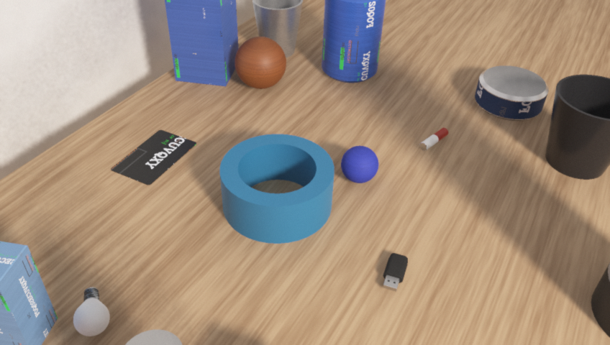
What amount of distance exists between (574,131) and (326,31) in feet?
1.071

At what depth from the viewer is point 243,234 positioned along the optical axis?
541mm

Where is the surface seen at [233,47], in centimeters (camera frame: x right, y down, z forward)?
(-9.6, -16.8, 76.2)

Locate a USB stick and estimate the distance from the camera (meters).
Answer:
(395, 271), 0.501 meters

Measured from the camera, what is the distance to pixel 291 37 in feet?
2.611

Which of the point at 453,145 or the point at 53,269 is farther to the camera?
the point at 453,145

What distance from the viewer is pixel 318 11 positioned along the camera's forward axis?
3.094 feet

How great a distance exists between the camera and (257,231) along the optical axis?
0.529m

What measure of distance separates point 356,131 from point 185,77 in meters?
0.245

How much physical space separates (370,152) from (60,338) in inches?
13.16

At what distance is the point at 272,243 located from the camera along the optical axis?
53.6 centimetres

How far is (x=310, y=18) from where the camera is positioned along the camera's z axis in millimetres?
921

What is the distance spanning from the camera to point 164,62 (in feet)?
2.933

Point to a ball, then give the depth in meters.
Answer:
(360,164), 0.580 meters

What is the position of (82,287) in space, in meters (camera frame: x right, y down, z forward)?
(-0.193, 0.100, 0.490)

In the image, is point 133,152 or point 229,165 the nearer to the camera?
point 229,165

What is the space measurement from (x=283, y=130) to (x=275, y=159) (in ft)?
0.314

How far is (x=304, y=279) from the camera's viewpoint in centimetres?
50.3

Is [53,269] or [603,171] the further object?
[603,171]
